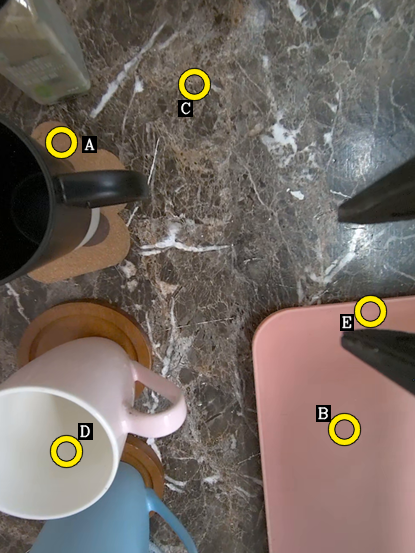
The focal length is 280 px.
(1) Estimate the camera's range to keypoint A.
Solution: 217 mm
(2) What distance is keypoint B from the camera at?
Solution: 277 mm
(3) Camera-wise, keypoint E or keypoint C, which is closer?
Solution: keypoint C
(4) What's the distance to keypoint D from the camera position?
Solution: 188 mm
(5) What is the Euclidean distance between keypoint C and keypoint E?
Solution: 234 mm
